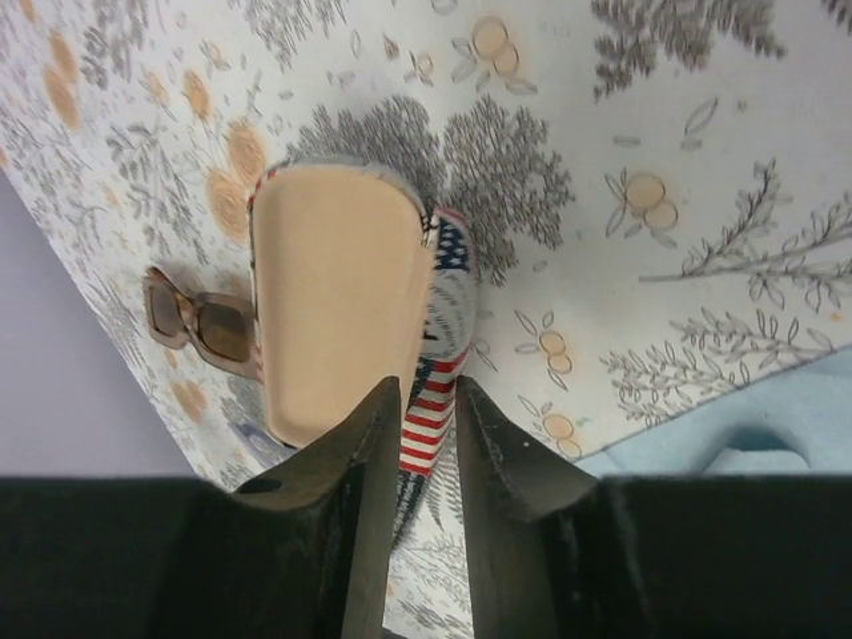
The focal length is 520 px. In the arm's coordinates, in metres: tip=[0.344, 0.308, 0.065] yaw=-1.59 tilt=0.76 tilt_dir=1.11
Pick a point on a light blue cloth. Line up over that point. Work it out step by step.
Light blue cloth: pixel (786, 425)
Spot straight below the gripper: (468, 360)
Gap right in the picture ≈ 0.082 m
Gap up in the picture ≈ -0.002 m
Picture right, in the arm's axes = (cos(yaw), sin(yaw)) = (cos(-1.59), sin(-1.59)) = (-0.019, -1.000)
Picture up, in the arm's axes = (-sin(yaw), cos(yaw)) = (1.000, -0.019)
Move = gap right · picture right + gap up · picture up = 0.082 · (-0.019, -1.000) + (-0.002) · (1.000, -0.019) = (-0.004, -0.082) m
New position = tip + move = (0.344, 0.308) + (-0.004, -0.082) = (0.340, 0.226) m
Distance to move = √((-0.004)² + (-0.082)²) = 0.082 m
Lined up to begin with (within 0.02 m)? 0.082 ≥ 0.02, so no
